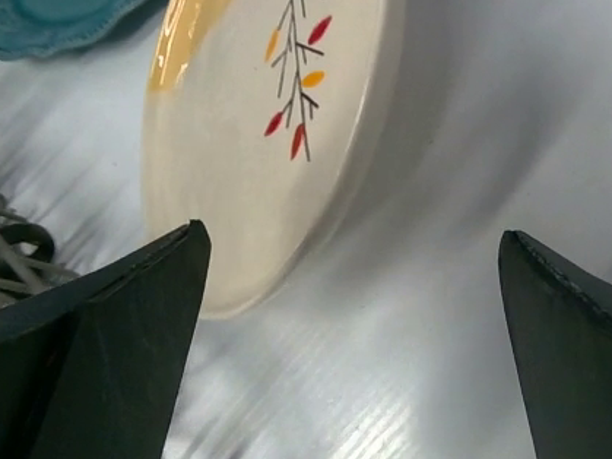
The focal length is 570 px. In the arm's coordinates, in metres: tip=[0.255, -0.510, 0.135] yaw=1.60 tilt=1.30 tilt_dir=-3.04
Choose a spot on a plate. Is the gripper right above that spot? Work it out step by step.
Plate: at (275, 70)
Spot straight below the gripper: (432, 315)
Error right in the image: about -0.042 m
Error up in the image: about 0.078 m
Image right, in the arm's axes = (cos(yaw), sin(yaw)) = (cos(1.60), sin(1.60)) = (-0.029, 1.000)
Image up, in the arm's axes = (-sin(yaw), cos(yaw)) = (-1.000, -0.029)
Move = error right * image right + error up * image up = -0.042 * (-0.029, 1.000) + 0.078 * (-1.000, -0.029) = (-0.077, -0.044) m
Target = tip + move = (0.255, -0.510) + (-0.077, -0.044) = (0.178, -0.554) m
Distance to move = sqrt((-0.077)^2 + (-0.044)^2) = 0.089 m
Lined up (within 0.02 m)? 0.089 >= 0.02, so no
